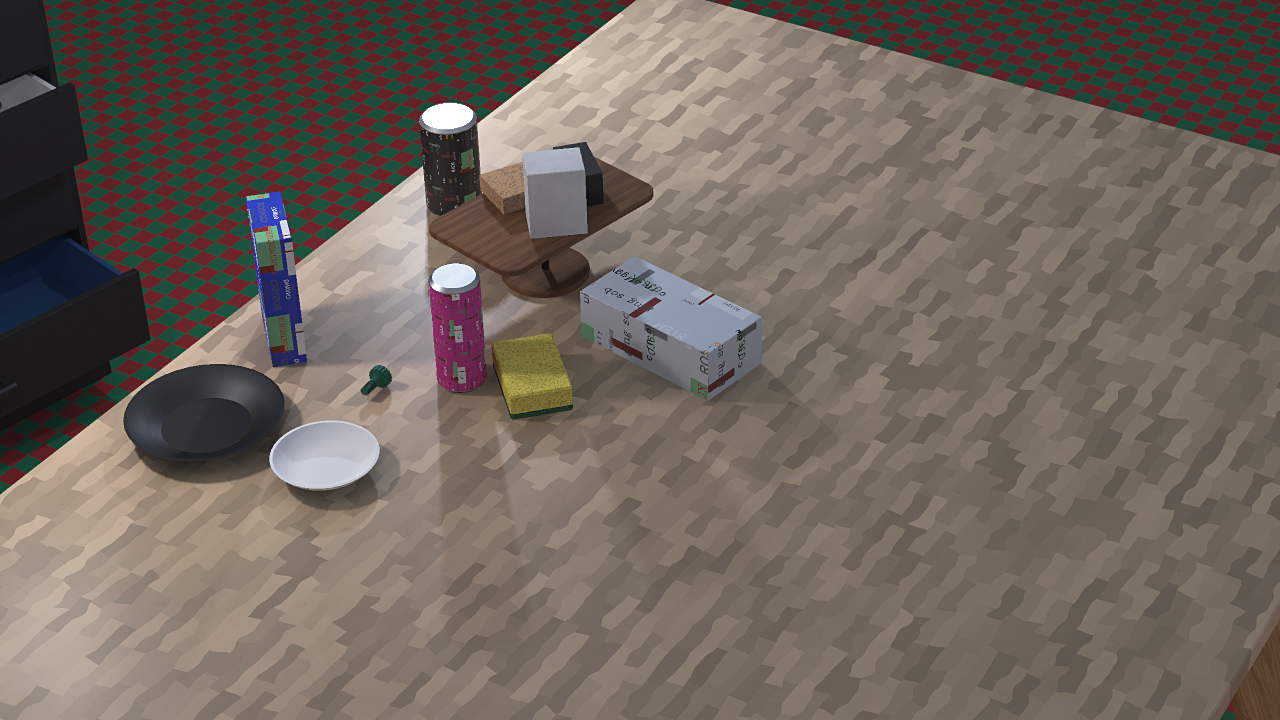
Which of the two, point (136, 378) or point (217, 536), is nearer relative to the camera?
point (217, 536)

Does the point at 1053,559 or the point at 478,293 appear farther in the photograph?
the point at 478,293

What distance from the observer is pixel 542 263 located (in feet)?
8.956

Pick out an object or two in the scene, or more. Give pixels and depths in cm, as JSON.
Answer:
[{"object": "box", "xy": [276, 279], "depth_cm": 254.4}]

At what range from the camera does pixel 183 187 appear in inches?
176.33

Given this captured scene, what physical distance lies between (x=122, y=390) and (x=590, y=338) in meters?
1.563

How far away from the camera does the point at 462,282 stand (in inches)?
98.15

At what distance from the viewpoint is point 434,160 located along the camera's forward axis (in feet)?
9.154

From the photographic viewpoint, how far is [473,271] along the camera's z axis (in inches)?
98.77

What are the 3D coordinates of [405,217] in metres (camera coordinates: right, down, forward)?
(-0.274, -0.167, 2.842)

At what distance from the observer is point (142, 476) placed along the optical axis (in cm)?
246.1

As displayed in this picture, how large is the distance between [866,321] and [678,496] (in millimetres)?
362

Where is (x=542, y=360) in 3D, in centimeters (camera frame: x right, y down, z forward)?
(-10.3, 0.1, 255.6)

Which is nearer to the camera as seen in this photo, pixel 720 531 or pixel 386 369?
pixel 720 531

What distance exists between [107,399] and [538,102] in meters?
1.233

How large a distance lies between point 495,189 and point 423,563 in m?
0.514

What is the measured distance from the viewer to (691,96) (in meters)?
3.055

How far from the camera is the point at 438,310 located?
250.4 centimetres
